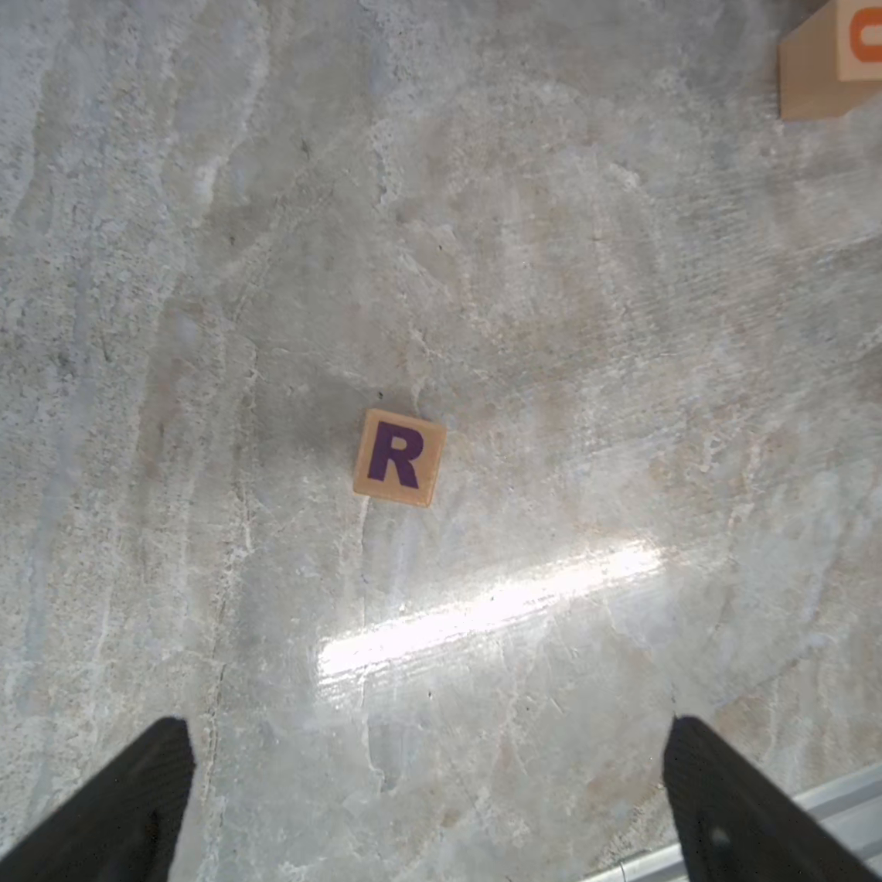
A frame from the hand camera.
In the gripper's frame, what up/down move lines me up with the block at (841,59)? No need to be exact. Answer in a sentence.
The TCP, moving up or down in the tool frame to center on the block at (841,59), needs to go 12 cm up.

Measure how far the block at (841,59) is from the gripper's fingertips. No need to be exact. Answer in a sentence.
The fingertips are 27 cm from the block at (841,59).

